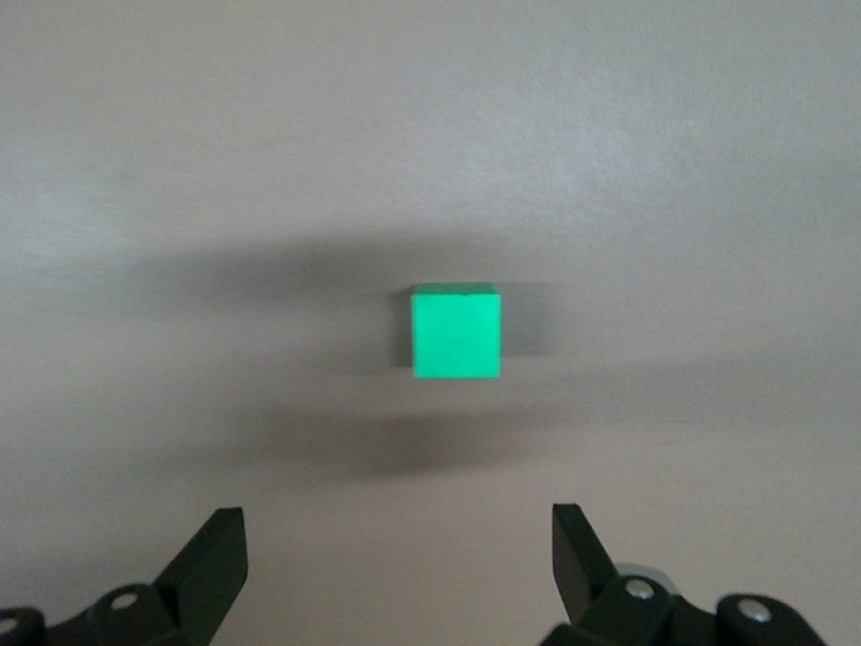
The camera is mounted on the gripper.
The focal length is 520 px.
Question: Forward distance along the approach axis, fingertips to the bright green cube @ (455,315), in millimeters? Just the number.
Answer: 60

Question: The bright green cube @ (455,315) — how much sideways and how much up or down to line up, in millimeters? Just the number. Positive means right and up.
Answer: [+20, +57]

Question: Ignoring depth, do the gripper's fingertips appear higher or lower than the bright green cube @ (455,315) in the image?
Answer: lower

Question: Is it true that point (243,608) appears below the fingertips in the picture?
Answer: yes

